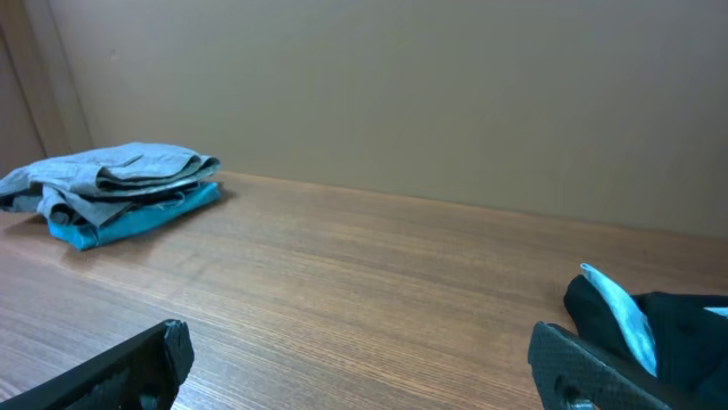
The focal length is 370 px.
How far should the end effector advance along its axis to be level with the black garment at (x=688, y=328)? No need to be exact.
7 inches.

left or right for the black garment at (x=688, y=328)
Right.

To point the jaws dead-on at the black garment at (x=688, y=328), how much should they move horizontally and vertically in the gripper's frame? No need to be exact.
Right 11 inches and down 6 inches.

